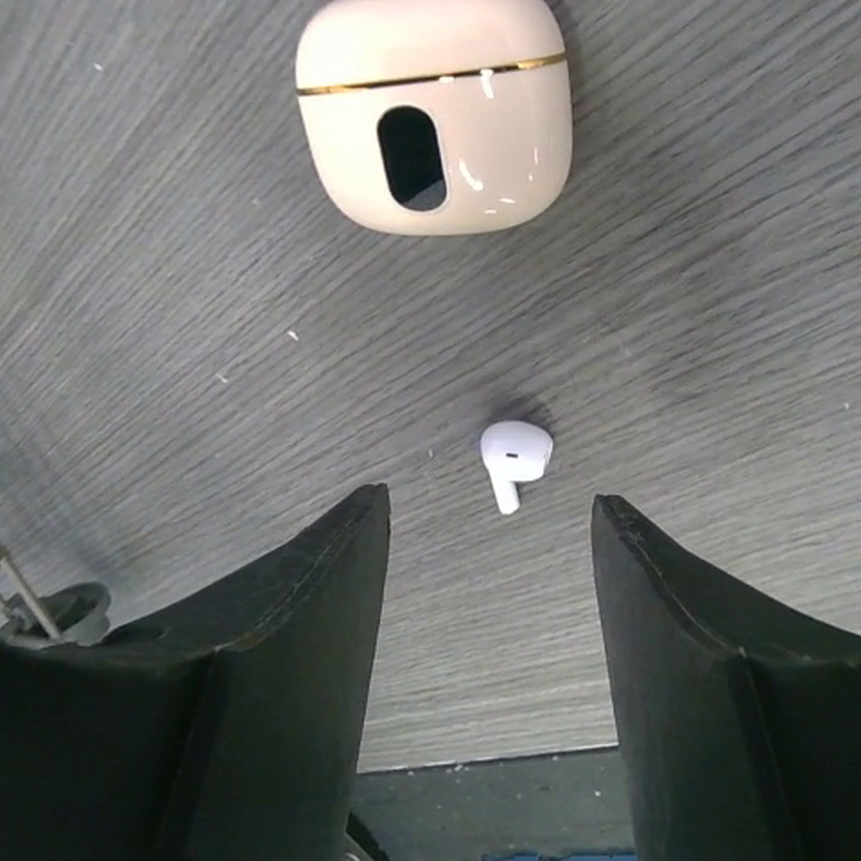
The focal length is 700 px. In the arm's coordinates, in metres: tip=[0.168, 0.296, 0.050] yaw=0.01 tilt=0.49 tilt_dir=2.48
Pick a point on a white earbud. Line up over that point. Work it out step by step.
White earbud: at (517, 449)
Spot straight below the gripper: (535, 444)
Offset right in the picture ~ -0.004 m
Offset up in the picture ~ -0.001 m
Picture right, in the arm's axes = (cos(yaw), sin(yaw)) = (cos(0.01), sin(0.01)) = (1.000, 0.010)
Picture up, in the arm's axes = (-sin(yaw), cos(yaw)) = (-0.010, 1.000)
Move = offset right * picture right + offset up * picture up = -0.004 * (1.000, 0.010) + (-0.001) * (-0.010, 1.000) = (-0.004, -0.001) m
Goal = tip + move = (0.168, 0.296) + (-0.004, -0.001) = (0.164, 0.295) m
Distance to move = sqrt((-0.004)**2 + (-0.001)**2) = 0.004 m
Lined up before the move (within 0.02 m)? 0.004 < 0.02, so yes
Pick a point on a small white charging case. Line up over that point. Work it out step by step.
Small white charging case: at (433, 99)
Spot straight below the gripper: (535, 444)
Offset right in the picture ~ -0.015 m
Offset up in the picture ~ 0.078 m
Picture right, in the arm's axes = (cos(yaw), sin(yaw)) = (cos(0.01), sin(0.01)) = (1.000, 0.010)
Picture up, in the arm's axes = (-sin(yaw), cos(yaw)) = (-0.010, 1.000)
Move = offset right * picture right + offset up * picture up = -0.015 * (1.000, 0.010) + 0.078 * (-0.010, 1.000) = (-0.016, 0.078) m
Goal = tip + move = (0.168, 0.296) + (-0.016, 0.078) = (0.152, 0.374) m
Distance to move = sqrt((-0.016)**2 + 0.078**2) = 0.080 m
Lined up before the move (within 0.02 m)? 0.080 >= 0.02, so no
